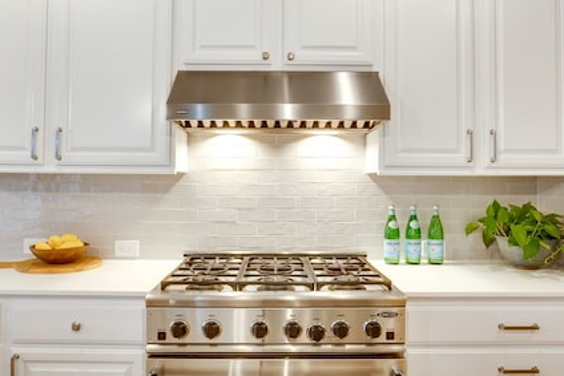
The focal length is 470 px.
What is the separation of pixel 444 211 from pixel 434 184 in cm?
16

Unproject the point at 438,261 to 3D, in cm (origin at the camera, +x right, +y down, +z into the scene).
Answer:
(81, 38, 247)

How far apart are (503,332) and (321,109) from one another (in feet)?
3.84

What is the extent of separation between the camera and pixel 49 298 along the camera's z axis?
1929 millimetres

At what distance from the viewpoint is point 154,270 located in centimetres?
233

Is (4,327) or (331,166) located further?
(331,166)

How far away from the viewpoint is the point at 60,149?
222 cm

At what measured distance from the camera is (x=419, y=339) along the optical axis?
1904 millimetres

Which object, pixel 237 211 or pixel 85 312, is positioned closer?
pixel 85 312

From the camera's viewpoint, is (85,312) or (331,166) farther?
(331,166)

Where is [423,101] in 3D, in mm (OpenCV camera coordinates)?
(670, -410, 2229)

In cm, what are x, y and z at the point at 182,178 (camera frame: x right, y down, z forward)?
(-53, -5, 256)

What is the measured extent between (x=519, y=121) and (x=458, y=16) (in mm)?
578

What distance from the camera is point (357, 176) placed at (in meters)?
2.56

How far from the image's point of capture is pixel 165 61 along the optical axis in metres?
2.21

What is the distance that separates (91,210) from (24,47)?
34.5 inches

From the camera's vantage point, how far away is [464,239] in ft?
8.47

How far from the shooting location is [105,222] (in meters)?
2.56

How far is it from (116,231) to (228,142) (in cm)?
77

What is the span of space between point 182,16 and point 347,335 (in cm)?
160

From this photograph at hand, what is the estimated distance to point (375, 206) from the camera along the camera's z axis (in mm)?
2567
